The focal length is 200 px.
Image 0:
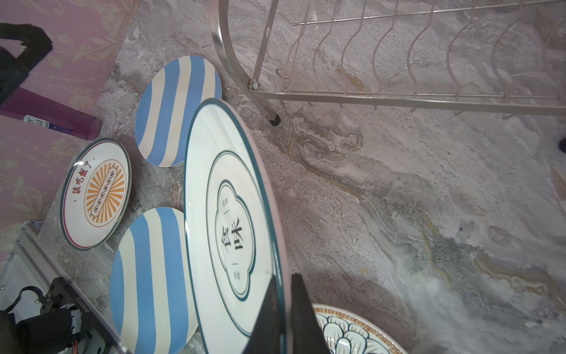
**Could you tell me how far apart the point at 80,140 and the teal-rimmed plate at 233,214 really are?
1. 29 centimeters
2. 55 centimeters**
2. 55 centimeters

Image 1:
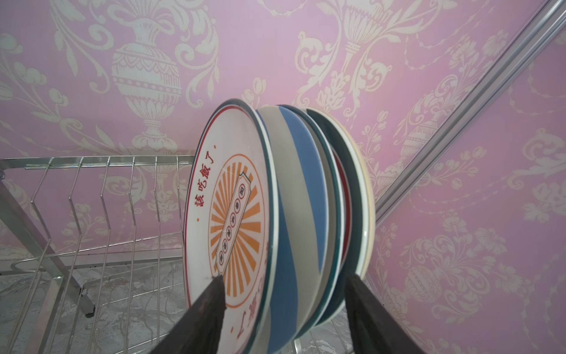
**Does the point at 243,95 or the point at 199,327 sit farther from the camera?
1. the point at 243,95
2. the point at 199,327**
1. the point at 243,95

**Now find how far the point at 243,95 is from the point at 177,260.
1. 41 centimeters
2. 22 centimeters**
1. 41 centimeters

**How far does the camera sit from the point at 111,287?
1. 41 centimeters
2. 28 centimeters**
1. 41 centimeters

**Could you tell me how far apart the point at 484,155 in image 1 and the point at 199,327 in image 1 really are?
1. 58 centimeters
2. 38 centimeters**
1. 58 centimeters

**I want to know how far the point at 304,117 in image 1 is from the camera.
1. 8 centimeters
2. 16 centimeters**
2. 16 centimeters

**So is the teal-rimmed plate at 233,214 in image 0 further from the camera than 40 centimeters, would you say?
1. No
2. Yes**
1. No

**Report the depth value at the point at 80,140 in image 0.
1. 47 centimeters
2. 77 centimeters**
1. 47 centimeters

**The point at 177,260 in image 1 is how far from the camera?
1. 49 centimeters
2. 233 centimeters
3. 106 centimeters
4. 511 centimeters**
1. 49 centimeters

